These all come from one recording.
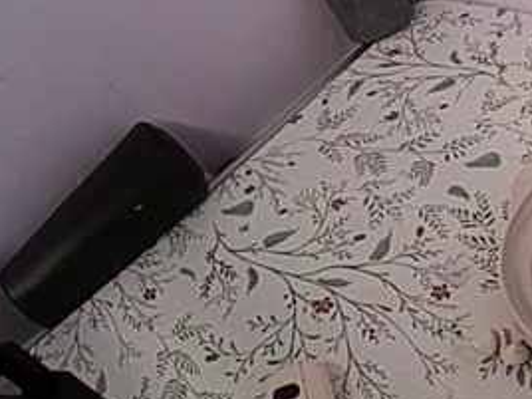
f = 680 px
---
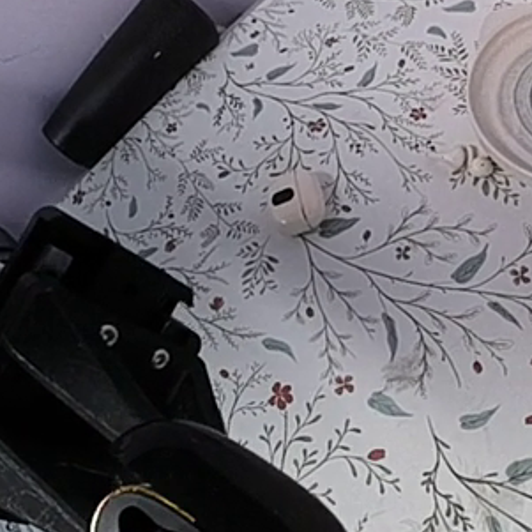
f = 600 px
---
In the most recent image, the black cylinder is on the left.
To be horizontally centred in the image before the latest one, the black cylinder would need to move right.
